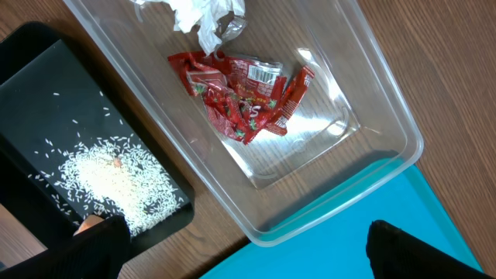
- Estimate the sideways and vertical offset of the black tray at column 46, row 85 from the gripper's line of sight.
(a) right: 23.9 cm / up: 0.0 cm
(b) left: 23.9 cm / up: 0.0 cm
- (b)
- Please report the distance between the fingertips and the white tissue at column 206, row 15.
(a) 13.1 cm
(b) 20.8 cm
- (b)
- Would the gripper still be short of the black tray at column 46, row 85 after advancing 10 cm in the direction it points?
(a) Yes
(b) No
- (a)
